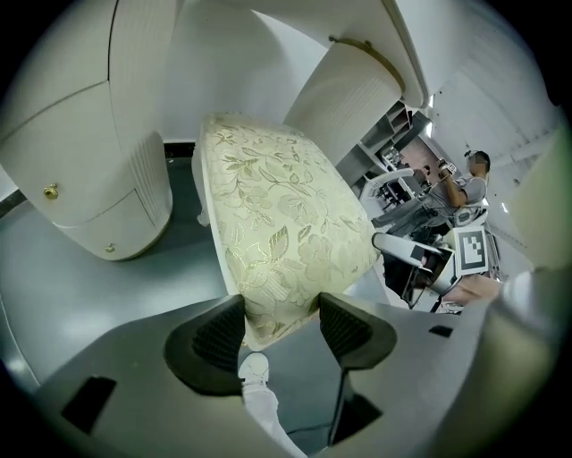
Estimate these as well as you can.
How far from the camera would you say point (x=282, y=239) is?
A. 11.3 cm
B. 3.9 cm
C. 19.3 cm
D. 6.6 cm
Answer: A
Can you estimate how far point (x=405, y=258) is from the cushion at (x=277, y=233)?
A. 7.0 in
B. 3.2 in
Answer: A
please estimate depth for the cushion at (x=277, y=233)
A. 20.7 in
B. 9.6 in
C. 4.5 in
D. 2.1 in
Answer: C
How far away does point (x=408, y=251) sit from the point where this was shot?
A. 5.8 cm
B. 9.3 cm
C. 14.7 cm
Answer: C
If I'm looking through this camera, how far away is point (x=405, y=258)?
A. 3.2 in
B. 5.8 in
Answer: B
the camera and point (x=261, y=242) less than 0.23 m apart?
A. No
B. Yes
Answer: B
